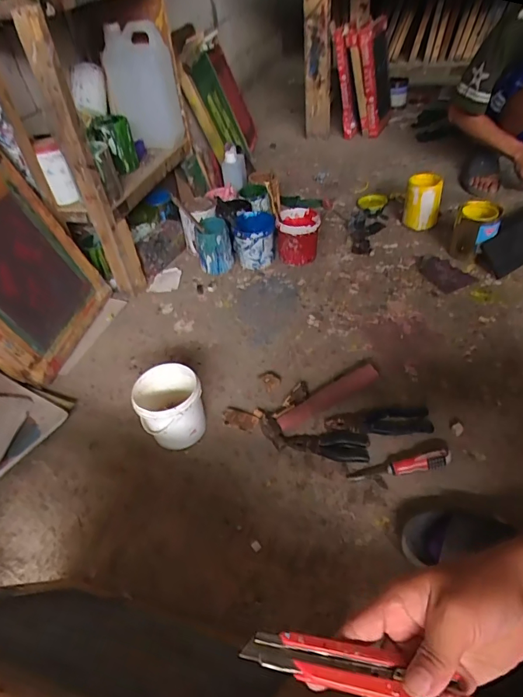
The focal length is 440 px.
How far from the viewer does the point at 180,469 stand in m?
0.804

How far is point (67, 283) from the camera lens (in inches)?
41.00

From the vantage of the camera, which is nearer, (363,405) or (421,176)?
(363,405)

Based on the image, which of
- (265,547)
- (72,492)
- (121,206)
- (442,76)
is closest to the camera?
(265,547)

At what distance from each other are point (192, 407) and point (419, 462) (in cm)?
39.9

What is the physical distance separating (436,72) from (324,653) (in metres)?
2.333

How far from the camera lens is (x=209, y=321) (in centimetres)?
108.6

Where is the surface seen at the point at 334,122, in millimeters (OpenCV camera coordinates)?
(301, -926, 1788)

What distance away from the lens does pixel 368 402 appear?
846 mm

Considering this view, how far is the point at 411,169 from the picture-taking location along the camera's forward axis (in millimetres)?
1521

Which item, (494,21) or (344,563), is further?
(494,21)

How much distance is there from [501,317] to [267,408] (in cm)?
56.0

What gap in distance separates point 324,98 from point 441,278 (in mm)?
1094

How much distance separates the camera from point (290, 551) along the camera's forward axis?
26.73 inches

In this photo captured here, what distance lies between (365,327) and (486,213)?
1.420 ft

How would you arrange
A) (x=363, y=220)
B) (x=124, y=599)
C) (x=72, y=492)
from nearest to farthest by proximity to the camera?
1. (x=124, y=599)
2. (x=72, y=492)
3. (x=363, y=220)

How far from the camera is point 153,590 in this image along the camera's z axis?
0.644 m

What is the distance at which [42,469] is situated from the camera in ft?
2.716

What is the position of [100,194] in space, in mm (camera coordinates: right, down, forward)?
(-363, -349, 984)

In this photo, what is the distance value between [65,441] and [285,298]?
23.73 inches

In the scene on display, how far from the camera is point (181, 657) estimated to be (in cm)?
46.5

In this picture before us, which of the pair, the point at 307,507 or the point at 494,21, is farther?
the point at 494,21

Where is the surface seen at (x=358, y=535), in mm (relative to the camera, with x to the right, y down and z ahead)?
(150, 291, 679)
